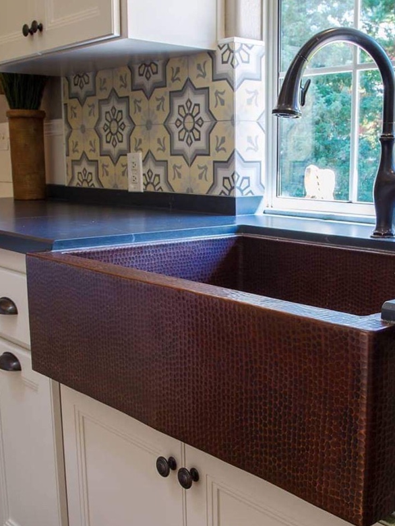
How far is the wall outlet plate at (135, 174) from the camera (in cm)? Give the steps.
Edge pixels: (134, 152), (136, 192)
Actual size ≈ 12.8 cm
Size in pixels = √((136 − 134)² + (192 − 152)²) = 40 px
Focal length ≈ 670 px
Depth = focal length × actual size / size in pixels = 670 × 12.8 / 40 = 214.4 cm
